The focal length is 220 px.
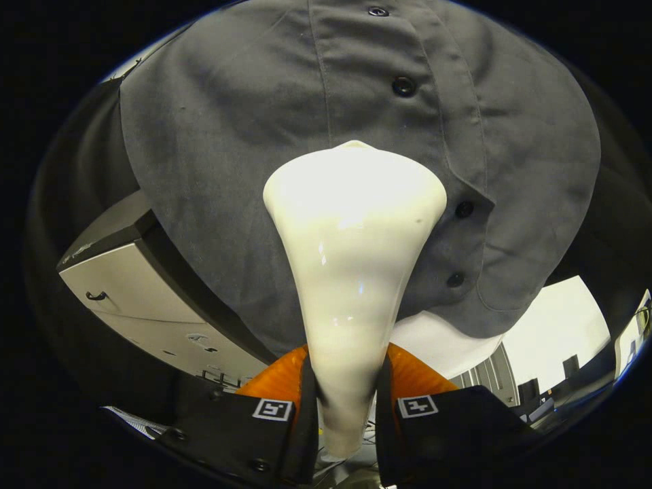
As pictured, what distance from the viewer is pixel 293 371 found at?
0.322 ft

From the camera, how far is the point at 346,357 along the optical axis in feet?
0.311

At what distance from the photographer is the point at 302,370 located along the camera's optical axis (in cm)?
9.8

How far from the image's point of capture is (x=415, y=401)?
57 mm

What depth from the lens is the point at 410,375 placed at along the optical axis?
8.4 centimetres

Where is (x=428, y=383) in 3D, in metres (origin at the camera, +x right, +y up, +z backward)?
(0.046, -0.075, -0.073)

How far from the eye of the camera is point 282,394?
74mm

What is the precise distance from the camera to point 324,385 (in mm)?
92

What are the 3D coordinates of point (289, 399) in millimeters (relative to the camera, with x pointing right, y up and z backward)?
(-18, -77, -71)

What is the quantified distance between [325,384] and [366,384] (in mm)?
21

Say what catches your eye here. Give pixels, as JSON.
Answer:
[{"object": "white garment steamer", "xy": [350, 224]}, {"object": "hanging shirt", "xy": [231, 136]}, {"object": "cabinet", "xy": [130, 299]}]

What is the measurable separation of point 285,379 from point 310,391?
1.6cm

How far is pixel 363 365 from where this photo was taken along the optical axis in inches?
3.67
